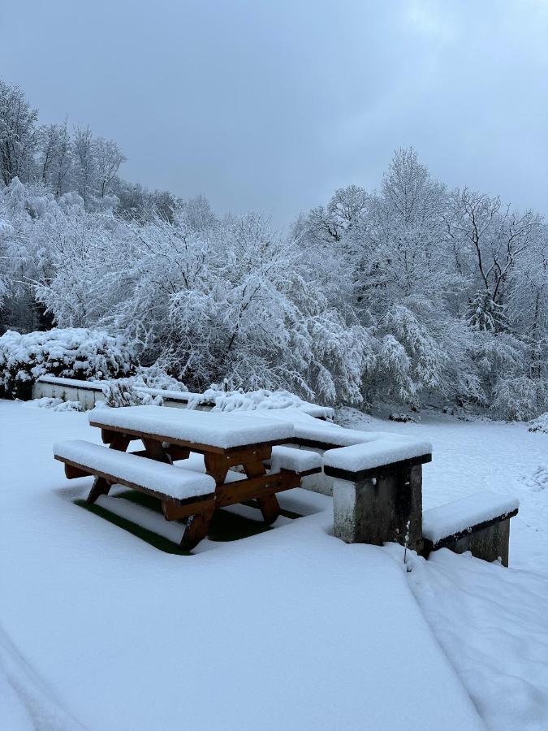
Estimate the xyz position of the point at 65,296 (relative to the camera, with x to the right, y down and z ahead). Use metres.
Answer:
(-5.43, -1.78, 12.98)

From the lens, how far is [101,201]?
34.5 m

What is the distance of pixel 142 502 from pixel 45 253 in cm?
1815

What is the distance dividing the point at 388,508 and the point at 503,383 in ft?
56.7

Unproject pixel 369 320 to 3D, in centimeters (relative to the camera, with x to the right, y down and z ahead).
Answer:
(358, -168, 1864)

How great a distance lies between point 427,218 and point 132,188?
31771 millimetres

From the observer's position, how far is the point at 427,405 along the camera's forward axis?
20.6 m

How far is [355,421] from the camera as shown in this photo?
52.2 feet

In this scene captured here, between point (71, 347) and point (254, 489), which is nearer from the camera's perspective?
point (254, 489)

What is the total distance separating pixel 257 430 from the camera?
2904mm

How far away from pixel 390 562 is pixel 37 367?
8.52m

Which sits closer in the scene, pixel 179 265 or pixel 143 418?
pixel 143 418

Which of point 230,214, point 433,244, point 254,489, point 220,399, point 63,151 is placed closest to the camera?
point 254,489

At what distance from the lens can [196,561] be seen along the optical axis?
2.62 meters

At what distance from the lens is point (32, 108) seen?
111 ft

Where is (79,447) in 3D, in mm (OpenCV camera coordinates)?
(-1407, 589, 3604)

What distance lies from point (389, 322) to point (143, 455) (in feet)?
48.0

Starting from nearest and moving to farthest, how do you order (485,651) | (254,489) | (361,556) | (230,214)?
(485,651)
(361,556)
(254,489)
(230,214)

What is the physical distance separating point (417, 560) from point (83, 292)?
12.1m

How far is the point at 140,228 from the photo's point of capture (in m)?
12.8

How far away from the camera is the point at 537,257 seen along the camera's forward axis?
65.8 ft

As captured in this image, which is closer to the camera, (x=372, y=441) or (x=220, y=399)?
(x=372, y=441)

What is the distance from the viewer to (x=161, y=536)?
3049mm
